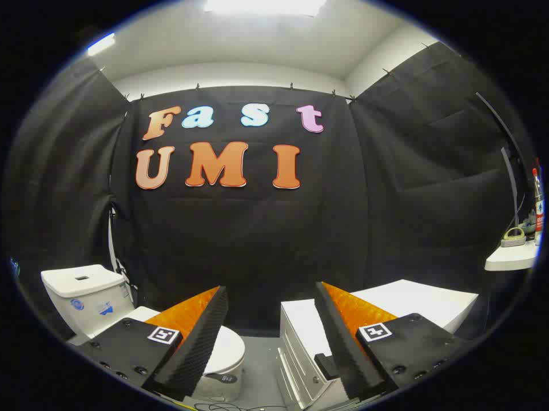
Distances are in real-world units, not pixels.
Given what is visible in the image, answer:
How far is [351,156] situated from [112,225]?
189.4 centimetres

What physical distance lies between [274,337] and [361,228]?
3.765 feet

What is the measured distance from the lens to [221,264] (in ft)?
3.614

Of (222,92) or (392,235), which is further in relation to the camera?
(222,92)

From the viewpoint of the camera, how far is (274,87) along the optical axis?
4.221 ft

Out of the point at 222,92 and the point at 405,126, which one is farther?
the point at 222,92

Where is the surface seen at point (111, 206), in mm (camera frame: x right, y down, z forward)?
(-1233, -6, 1018)

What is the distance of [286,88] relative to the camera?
129.9 cm

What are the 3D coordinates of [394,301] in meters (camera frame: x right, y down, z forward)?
(0.378, 0.338, 0.418)

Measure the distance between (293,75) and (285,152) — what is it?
1.673 m

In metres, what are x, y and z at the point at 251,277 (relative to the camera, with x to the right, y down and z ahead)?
(-0.148, 0.529, 1.110)

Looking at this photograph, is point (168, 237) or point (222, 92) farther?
point (222, 92)

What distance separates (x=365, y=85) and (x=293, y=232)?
2.196 metres

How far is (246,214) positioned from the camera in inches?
44.12

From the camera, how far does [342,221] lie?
1.160 metres

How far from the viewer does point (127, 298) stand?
19.31 inches

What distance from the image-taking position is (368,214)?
46.54 inches

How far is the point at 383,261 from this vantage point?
102.8cm

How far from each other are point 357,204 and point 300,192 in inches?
15.99

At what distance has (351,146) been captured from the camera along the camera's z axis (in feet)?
4.086

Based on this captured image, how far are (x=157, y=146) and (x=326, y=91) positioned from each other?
156.1 cm
